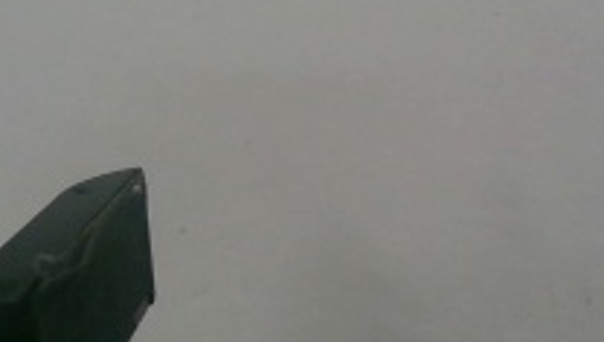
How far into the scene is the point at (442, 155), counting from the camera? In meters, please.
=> 0.165
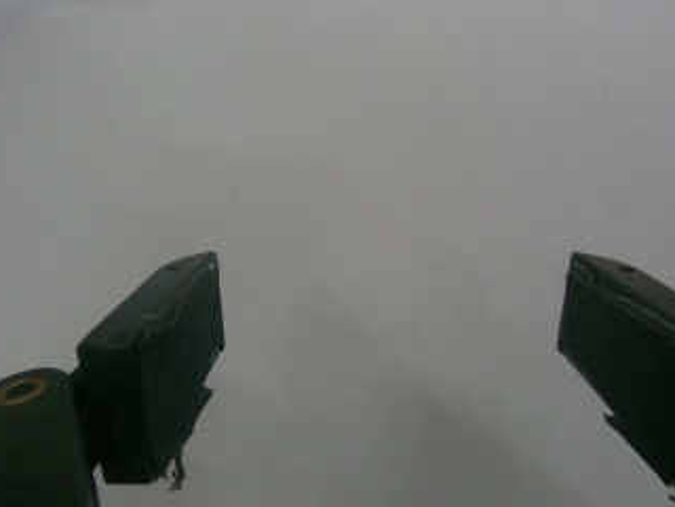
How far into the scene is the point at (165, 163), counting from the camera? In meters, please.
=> 0.165
